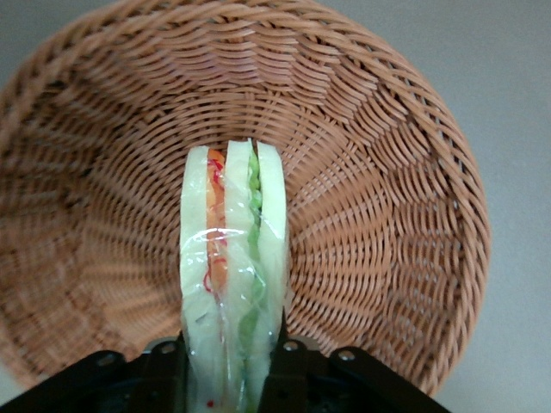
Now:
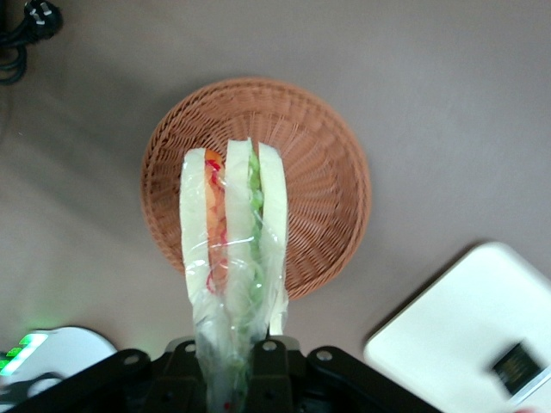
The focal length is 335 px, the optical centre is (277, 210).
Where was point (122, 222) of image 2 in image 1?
out of view
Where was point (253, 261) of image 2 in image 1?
moved
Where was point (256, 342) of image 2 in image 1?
on the gripper
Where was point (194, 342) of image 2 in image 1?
on the gripper
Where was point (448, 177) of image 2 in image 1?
out of view
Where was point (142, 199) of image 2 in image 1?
out of view
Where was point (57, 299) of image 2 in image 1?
out of view
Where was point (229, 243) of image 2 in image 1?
moved
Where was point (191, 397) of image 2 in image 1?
on the gripper
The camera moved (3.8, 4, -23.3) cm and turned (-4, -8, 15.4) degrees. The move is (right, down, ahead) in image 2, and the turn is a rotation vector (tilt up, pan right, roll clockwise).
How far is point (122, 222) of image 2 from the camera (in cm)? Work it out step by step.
Same point in image 1: out of view, so can't triangulate
Depth ≈ 51.0 cm
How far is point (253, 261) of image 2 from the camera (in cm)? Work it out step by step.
Same point in image 1: it moved, so can't triangulate
Depth ≈ 13.0 cm
